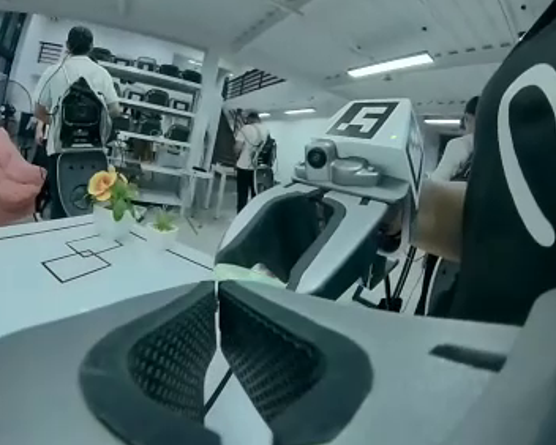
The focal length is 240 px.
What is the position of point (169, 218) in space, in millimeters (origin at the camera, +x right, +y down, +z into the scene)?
(-226, -2, 475)

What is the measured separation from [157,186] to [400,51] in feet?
14.071

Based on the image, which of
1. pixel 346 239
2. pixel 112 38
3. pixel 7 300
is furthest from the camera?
pixel 112 38

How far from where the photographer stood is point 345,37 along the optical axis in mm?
2703

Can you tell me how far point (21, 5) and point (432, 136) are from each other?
7823mm

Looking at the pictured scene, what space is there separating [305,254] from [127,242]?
442 millimetres

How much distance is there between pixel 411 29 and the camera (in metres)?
2.273

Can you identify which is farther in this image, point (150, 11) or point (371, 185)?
point (150, 11)

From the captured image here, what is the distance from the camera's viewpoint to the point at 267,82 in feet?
15.974

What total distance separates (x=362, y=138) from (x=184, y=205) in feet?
11.466

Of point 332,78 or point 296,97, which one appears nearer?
point 332,78

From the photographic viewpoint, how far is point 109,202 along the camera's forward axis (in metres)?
0.386

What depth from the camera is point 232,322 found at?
4.10 inches

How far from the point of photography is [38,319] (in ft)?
0.630

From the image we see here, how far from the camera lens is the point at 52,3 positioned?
4.723 feet

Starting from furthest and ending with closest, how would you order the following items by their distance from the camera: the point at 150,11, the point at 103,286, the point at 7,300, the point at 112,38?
the point at 112,38
the point at 150,11
the point at 103,286
the point at 7,300

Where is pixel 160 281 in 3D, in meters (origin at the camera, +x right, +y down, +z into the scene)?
(-0.189, 0.107, 0.372)

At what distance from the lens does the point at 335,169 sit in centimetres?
19.9

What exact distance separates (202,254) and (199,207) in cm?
351.5

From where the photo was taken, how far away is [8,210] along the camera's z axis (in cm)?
100.6

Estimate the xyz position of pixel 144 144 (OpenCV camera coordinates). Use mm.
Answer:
(-1869, -1068, 2887)

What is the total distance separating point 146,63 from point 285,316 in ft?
12.172

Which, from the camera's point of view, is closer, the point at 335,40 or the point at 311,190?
the point at 311,190
